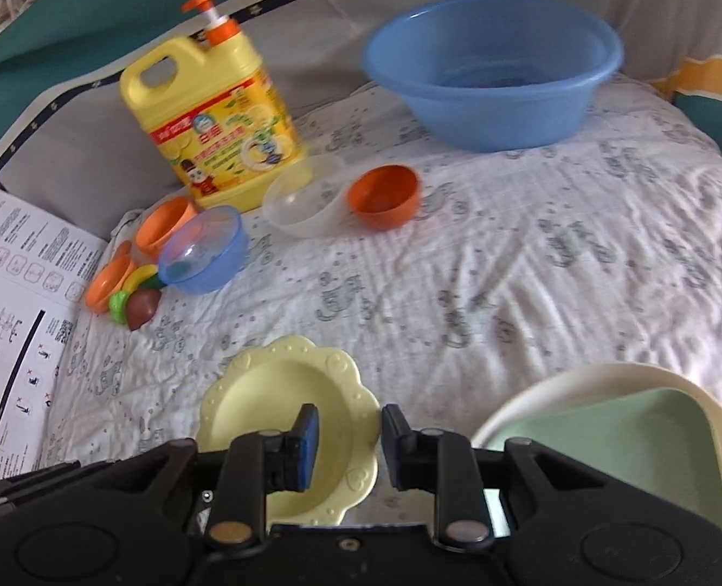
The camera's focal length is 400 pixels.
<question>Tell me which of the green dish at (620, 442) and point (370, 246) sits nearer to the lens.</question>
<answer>green dish at (620, 442)</answer>
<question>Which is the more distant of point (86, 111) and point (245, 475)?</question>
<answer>point (86, 111)</answer>
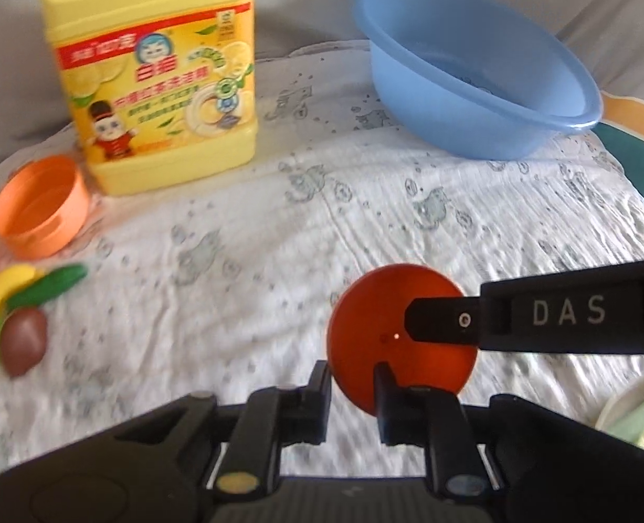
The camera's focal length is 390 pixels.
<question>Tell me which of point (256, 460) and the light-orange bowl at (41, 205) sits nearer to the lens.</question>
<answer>point (256, 460)</answer>
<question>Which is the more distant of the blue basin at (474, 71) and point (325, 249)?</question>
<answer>blue basin at (474, 71)</answer>
